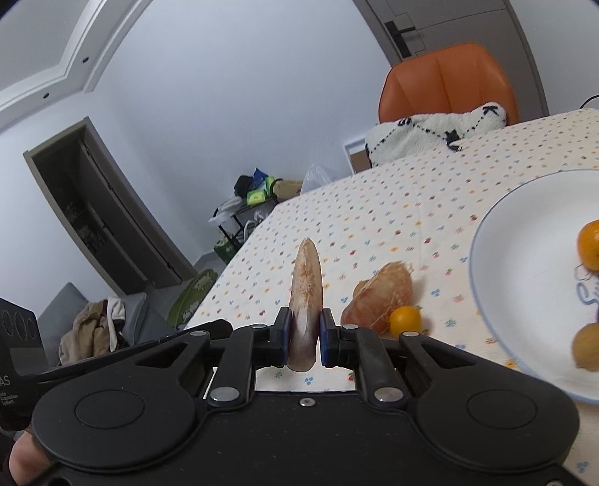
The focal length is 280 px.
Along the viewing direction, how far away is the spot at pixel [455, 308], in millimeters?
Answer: Close to 183mm.
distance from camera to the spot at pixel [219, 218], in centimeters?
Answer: I'd say 203.9cm.
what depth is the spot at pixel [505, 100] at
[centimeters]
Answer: Somewhere near 52.6cm.
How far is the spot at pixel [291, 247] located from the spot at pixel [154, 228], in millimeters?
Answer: About 2468mm, straight-line.
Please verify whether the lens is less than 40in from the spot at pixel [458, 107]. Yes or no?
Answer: yes
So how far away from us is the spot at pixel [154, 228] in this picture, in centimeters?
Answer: I'd estimate 239.4cm.
